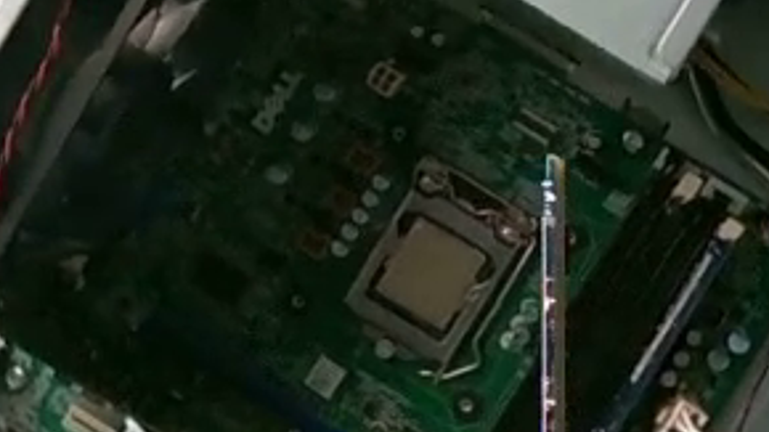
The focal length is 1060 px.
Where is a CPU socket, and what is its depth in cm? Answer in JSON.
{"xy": [452, 250], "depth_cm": 39.1}
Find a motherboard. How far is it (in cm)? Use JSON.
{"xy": [269, 311], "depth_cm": 40.1}
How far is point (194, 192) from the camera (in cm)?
40.1
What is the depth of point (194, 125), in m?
0.398
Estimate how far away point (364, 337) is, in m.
0.398
